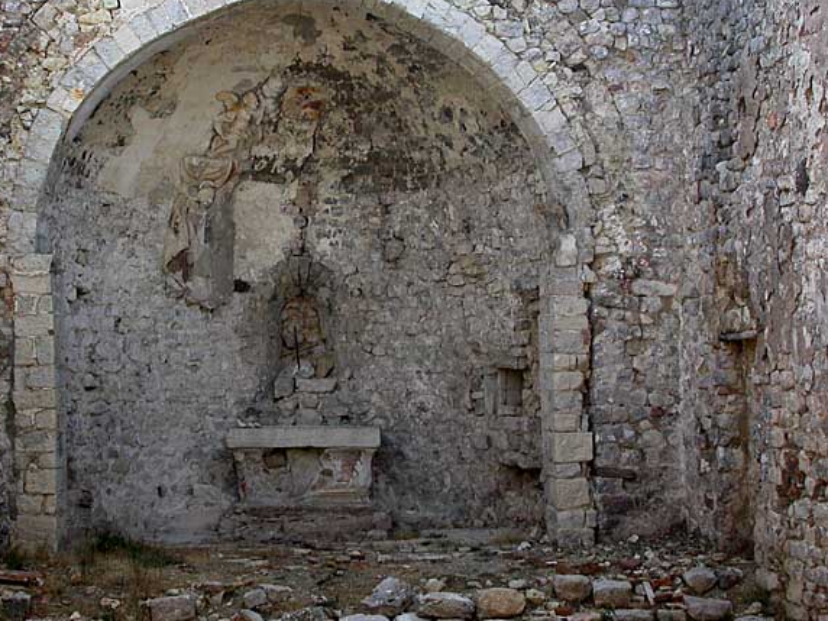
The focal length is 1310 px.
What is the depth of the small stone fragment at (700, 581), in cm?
786.3
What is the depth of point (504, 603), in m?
7.652
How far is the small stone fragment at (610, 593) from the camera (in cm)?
771.1
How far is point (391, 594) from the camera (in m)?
7.812
